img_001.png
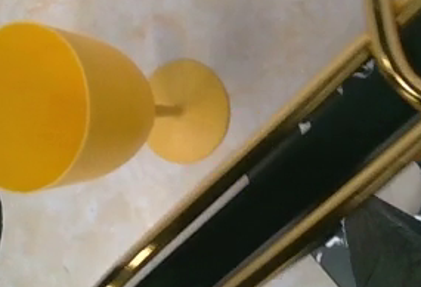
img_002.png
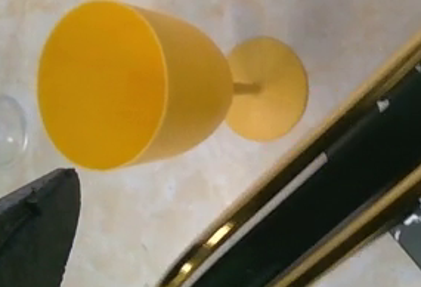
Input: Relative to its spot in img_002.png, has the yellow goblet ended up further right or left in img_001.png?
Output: left
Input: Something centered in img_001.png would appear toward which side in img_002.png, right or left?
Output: right
